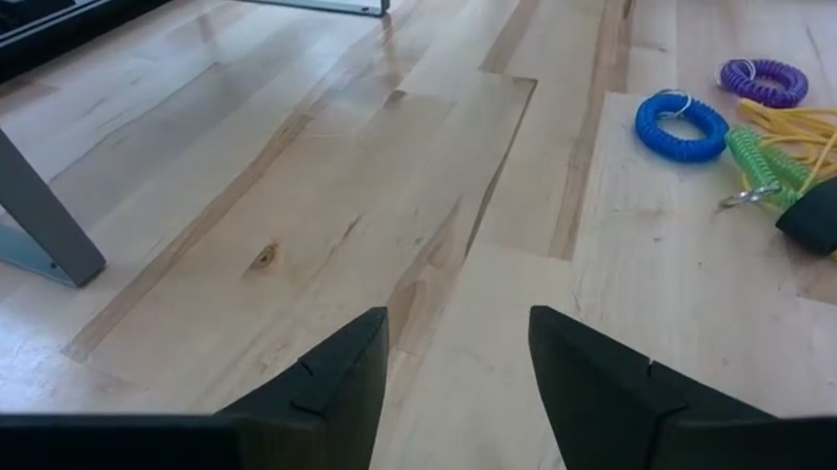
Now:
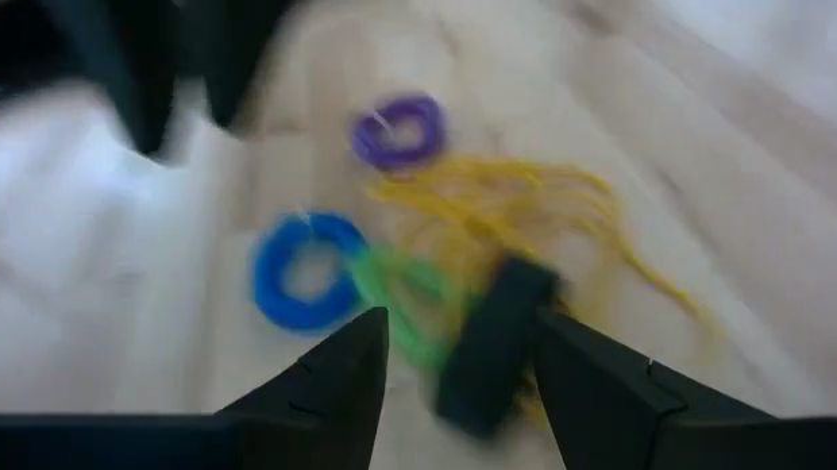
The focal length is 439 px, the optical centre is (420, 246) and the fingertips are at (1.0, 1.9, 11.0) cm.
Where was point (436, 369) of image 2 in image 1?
[787, 205]
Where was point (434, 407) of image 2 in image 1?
[775, 221]
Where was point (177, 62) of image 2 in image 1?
out of view
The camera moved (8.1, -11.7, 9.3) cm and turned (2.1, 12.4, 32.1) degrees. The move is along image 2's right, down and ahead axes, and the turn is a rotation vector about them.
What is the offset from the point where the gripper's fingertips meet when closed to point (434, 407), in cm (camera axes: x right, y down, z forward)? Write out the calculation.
Match in image 1: (775, 221)
Lens distortion: small
Without the rotation = (775, 221) rotated by (-2.1, -12.4, -32.1) degrees = (590, 101)
Shift in y = 101 - 407 = -306 px
Pixels from centre = 101 - 246 = -145 px
Depth = (focal length * move down - pixels from centre * move ahead) / shift = (439 * (-11.7) - (-145) * 9.3) / (-306) = (-5136.3 - (-1348.5)) / (-306) = -3787.8 / (-306) = 12.4 cm
Right of the camera = (x - centre x) * depth / focal length = (434 - 420) * 12.4 / 439 = 0.4 cm
Down from the camera = (y - centre y) * depth / focal length = (407 - 246) * 12.4 / 439 = 4.5 cm
Offset = (right, down, depth) - fingertips = (0.4, 4.5, 12.4) - (1.0, 1.9, 11.0) = (-0.6, 2.6, 1.4) cm
Between the fingers? no
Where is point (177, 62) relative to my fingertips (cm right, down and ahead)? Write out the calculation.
Match in image 1: out of view, so can't triangulate
Depth ≈ 9.0 cm
Right of the camera = (x - centre x) * depth / focal length = (177 - 420) * 9.0 / 439 = -5.0 cm
Down from the camera = (y - centre y) * depth / focal length = (62 - 246) * 9.0 / 439 = -3.8 cm
Offset = (right, down, depth) - fingertips = (-5.0, -3.8, 9.0) - (1.0, 1.9, 11.0) = (-6.0, -5.7, -2.0) cm
Between the fingers? no
